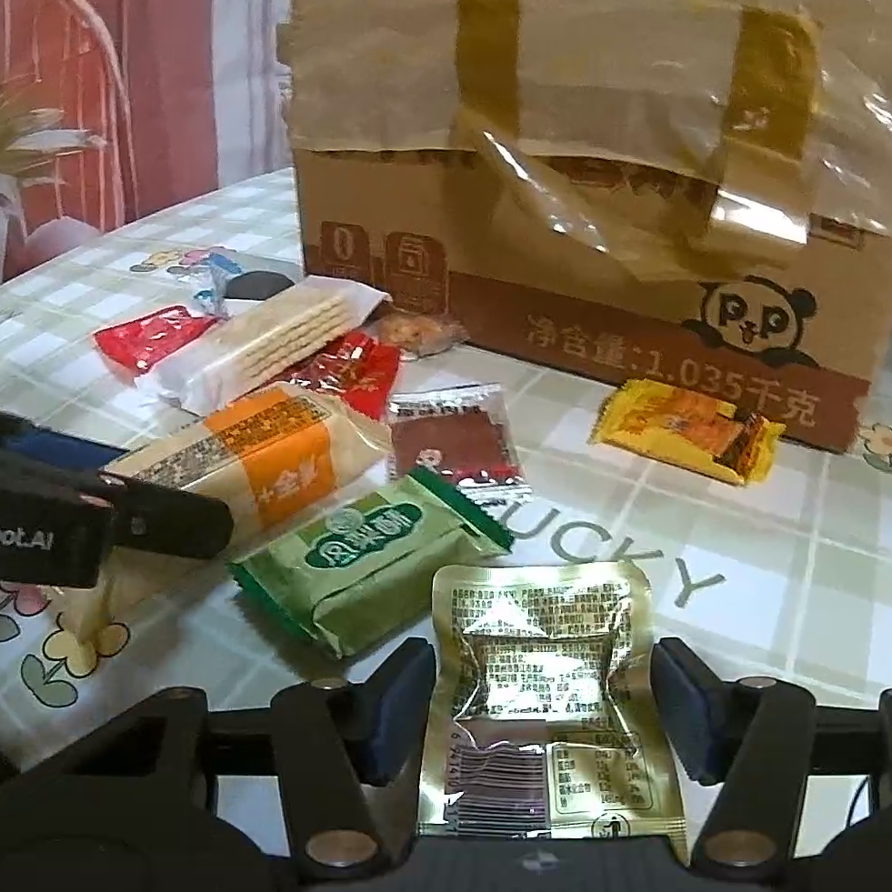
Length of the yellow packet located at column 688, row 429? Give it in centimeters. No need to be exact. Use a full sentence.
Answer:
The maximum extent of the yellow packet located at column 688, row 429 is roughly 7 centimeters.
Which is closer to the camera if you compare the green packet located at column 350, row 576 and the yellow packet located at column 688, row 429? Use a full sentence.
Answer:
Between the yellow packet located at column 688, row 429 and the green packet located at column 350, row 576, the nearer to the camera turns out to be the green packet.
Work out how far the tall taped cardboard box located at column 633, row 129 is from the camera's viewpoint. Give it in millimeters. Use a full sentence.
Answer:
From the viewpoint of this photo, the tall taped cardboard box located at column 633, row 129 is 218 millimeters away.
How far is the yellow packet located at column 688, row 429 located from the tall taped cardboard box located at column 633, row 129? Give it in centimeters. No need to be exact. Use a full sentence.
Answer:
The vector from the yellow packet located at column 688, row 429 to the tall taped cardboard box located at column 633, row 129 has a length of 11 centimeters.
